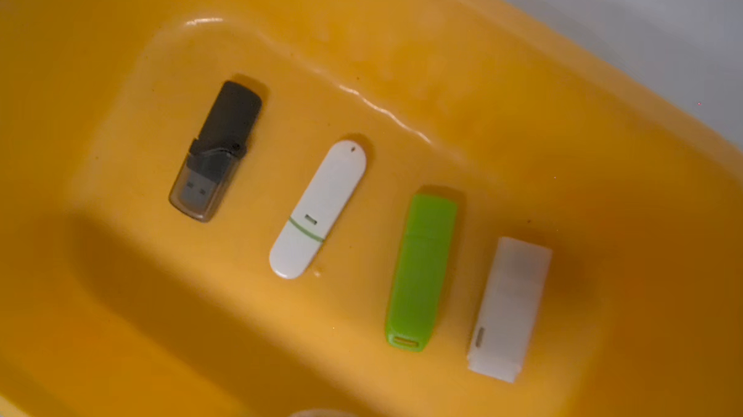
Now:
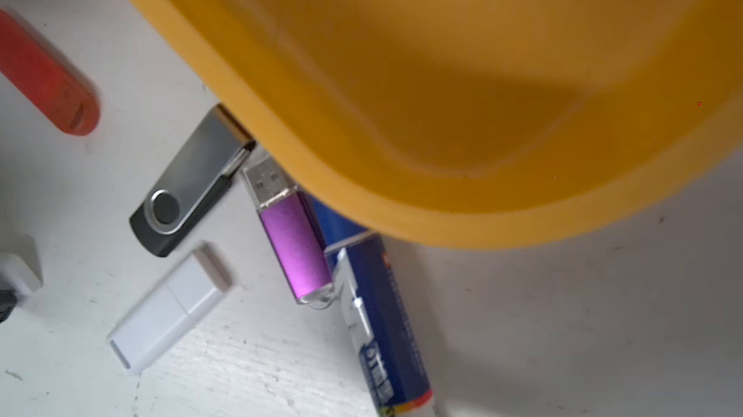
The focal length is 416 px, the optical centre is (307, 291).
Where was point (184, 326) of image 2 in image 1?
out of view
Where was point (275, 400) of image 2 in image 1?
out of view
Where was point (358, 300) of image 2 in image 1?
out of view
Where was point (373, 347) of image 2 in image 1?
out of view
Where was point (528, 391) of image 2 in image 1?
out of view
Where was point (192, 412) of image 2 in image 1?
out of view
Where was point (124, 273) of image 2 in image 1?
out of view
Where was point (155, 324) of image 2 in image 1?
out of view
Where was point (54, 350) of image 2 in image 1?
out of view
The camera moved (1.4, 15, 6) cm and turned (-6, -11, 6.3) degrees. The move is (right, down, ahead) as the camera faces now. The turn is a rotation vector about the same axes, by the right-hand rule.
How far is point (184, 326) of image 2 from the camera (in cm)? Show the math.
Match in image 1: out of view, so can't triangulate
Estimated depth ≈ 15.9 cm
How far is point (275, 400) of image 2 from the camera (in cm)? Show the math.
Match in image 1: out of view, so can't triangulate
Estimated depth ≈ 16.2 cm
